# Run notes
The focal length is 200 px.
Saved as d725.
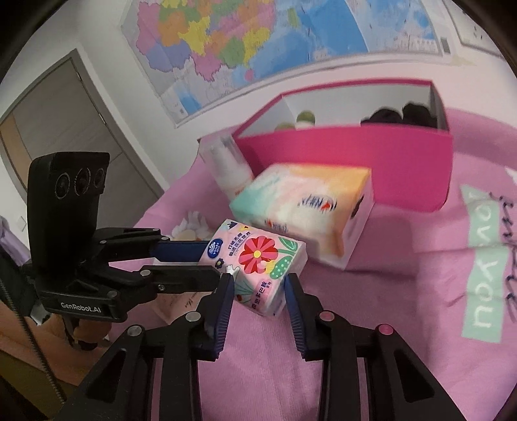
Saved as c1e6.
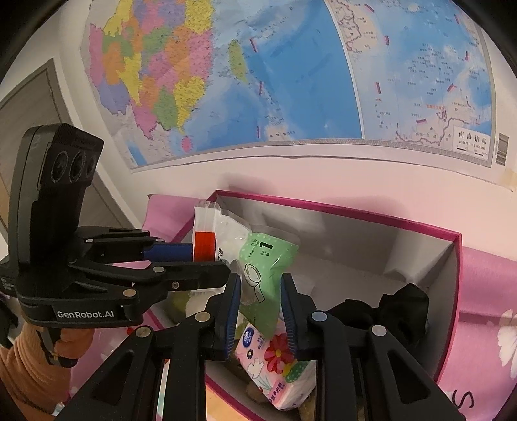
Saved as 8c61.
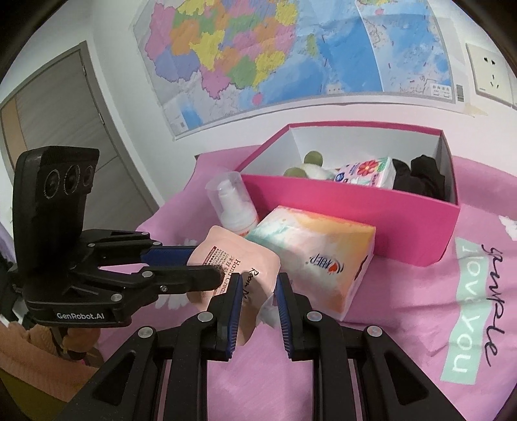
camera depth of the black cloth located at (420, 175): 16.5 centimeters
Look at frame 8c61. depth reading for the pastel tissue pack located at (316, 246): 17.1 centimeters
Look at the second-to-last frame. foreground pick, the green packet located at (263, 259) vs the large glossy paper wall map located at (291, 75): the green packet
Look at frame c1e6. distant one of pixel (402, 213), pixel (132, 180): pixel (132, 180)
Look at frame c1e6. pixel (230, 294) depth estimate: 9.1 centimeters
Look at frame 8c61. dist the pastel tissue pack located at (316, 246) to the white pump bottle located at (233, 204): 10.0 centimeters
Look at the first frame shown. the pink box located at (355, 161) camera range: 16.5 centimeters
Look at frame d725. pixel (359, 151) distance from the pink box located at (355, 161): 1.3 centimeters
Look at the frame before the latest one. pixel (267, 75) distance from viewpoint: 14.9 centimeters
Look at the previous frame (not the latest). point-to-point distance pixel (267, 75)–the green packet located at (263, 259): 16.6 centimeters
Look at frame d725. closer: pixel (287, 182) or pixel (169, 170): pixel (287, 182)
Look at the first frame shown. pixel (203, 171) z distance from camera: 51.2 centimeters
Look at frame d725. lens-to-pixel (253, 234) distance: 13.7 centimeters
